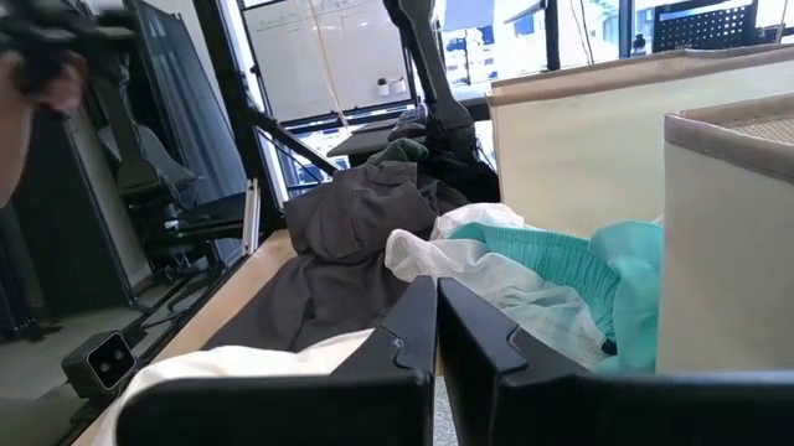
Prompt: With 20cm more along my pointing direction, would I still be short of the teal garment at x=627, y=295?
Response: No.

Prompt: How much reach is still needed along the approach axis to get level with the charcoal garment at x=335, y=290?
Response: 0.311m.

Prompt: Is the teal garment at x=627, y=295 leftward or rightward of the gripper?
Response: Right.

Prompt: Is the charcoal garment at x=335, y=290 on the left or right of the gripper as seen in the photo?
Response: Left.

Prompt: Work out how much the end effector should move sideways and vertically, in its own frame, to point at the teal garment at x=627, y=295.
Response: 0.114m right, 0.059m down.

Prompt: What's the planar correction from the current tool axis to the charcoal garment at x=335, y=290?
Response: 0.088m left, 0.178m down.

